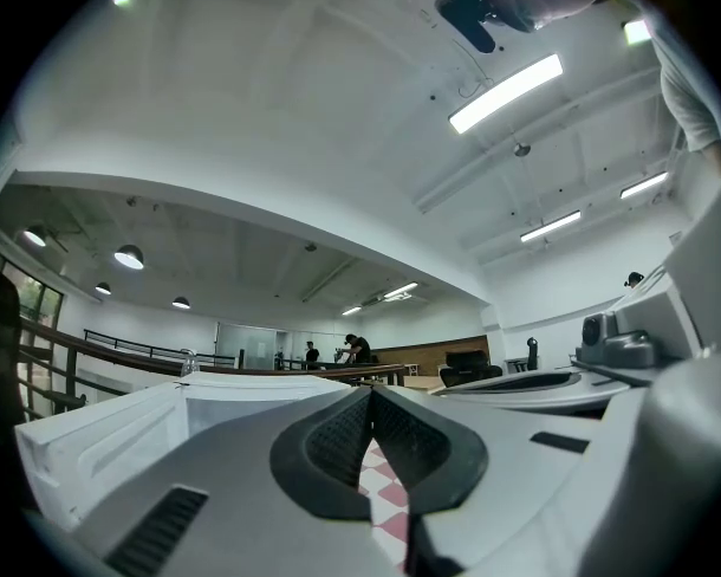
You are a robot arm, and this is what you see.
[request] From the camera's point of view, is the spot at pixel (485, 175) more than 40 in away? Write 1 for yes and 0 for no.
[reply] 1
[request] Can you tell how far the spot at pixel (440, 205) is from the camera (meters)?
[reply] 2.87
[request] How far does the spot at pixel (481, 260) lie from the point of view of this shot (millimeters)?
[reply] 4115
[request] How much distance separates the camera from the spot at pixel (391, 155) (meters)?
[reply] 2.19
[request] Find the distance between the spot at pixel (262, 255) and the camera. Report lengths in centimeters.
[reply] 355
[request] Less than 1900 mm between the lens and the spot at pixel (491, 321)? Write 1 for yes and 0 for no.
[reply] 0
